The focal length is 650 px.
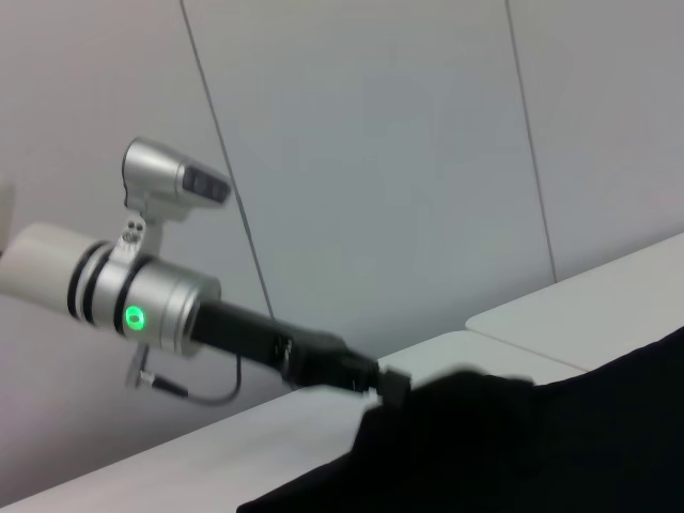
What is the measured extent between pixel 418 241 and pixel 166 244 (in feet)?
1.023

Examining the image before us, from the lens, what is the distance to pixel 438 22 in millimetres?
789

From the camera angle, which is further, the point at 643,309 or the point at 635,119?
the point at 635,119

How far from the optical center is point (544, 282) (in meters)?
0.902

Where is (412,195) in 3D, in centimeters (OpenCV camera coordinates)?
(8.1, -8.2, 81.8)

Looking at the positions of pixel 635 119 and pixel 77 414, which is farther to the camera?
pixel 635 119

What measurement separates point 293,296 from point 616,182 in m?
0.481

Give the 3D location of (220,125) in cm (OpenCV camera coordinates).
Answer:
(-14.3, -15.1, 73.1)

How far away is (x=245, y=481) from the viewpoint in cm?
56.0

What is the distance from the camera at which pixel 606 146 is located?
35.24 inches

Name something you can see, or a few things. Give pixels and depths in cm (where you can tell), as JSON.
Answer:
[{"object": "glowing green ring", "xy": [133, 316]}, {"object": "pale panelled wall", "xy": [428, 161], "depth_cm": 81.7}]

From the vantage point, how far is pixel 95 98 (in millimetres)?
686

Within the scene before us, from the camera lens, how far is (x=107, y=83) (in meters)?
0.687

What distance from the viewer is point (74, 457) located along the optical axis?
2.410 feet

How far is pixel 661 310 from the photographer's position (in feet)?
2.289

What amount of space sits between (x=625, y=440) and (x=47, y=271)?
0.422m

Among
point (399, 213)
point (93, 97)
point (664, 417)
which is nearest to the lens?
point (664, 417)
